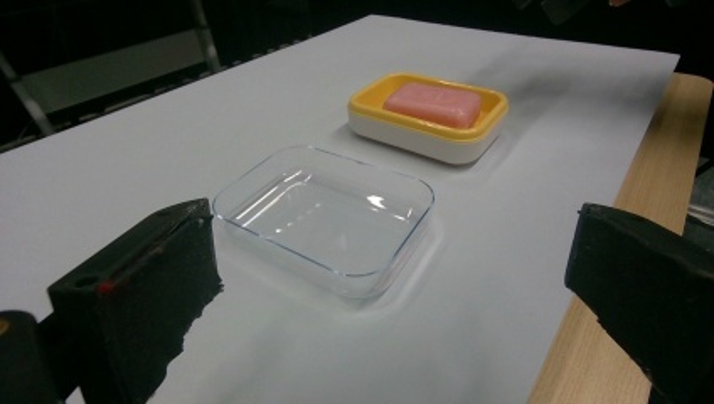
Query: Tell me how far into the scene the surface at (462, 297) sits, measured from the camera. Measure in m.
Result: about 0.207 m
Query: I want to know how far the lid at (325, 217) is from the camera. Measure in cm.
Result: about 26.5 cm
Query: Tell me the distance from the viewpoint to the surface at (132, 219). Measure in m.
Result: about 0.276 m
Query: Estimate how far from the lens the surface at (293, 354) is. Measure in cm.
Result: about 18.6 cm
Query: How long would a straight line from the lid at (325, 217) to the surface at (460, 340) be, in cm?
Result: about 12.4 cm
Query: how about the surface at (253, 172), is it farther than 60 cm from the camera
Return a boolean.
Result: false
